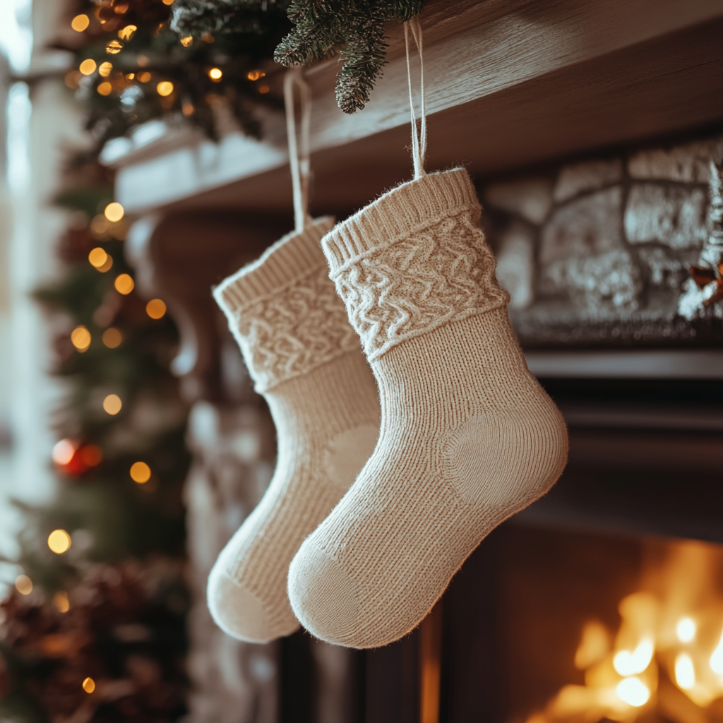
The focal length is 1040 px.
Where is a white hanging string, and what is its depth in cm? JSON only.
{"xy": [299, 145], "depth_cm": 98.0}
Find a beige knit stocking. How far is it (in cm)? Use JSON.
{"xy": [426, 414], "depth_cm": 82.8}
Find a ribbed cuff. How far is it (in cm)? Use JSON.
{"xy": [400, 214], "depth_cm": 80.4}
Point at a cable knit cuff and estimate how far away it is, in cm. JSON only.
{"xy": [413, 261], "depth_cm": 80.6}
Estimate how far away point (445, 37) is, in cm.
82.9
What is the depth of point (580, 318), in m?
1.08
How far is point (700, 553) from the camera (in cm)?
107.1
